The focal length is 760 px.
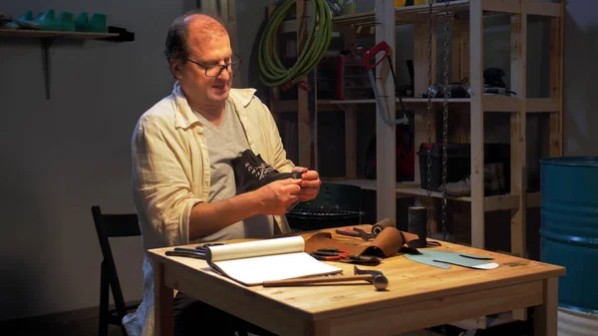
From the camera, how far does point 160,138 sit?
2477mm

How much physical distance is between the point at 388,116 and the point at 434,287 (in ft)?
8.56

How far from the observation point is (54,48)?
173 inches

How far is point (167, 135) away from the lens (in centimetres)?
248

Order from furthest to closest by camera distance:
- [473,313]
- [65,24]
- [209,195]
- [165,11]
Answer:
1. [165,11]
2. [65,24]
3. [209,195]
4. [473,313]

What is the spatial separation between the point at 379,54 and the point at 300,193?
1972mm

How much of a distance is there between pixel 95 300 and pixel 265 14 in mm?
2258

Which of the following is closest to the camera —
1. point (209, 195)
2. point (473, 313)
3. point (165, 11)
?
point (473, 313)

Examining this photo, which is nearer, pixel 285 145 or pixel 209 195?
pixel 209 195

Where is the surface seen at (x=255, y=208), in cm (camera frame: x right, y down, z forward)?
(-14, 13, 237)

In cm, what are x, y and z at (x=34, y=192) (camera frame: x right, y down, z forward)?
(-152, 14, 436)

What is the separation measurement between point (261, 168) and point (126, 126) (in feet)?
7.77

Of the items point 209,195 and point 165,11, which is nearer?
point 209,195

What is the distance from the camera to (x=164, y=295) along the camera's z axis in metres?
2.20

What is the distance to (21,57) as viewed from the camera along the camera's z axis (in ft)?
14.0

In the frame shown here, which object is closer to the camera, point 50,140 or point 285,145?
point 50,140

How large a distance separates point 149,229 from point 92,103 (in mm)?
2243

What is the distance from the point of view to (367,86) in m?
4.94

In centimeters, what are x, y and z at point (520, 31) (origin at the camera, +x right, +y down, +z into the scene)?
(114, -70, 389)

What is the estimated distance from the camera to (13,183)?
4289 millimetres

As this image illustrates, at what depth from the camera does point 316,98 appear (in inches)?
195

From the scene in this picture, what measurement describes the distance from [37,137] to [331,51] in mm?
2094

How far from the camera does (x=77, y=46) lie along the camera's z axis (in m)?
4.47
